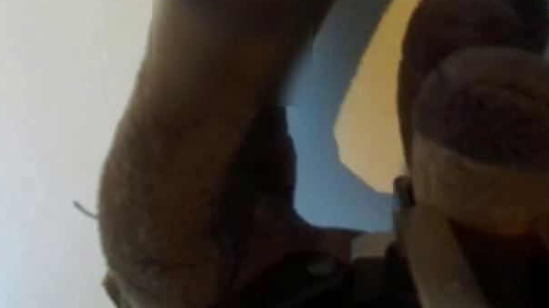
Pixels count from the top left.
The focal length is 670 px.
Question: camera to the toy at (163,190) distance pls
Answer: 4.5 inches.

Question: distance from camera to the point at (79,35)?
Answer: 8.3 inches.

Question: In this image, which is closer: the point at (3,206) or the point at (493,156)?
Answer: The point at (493,156).

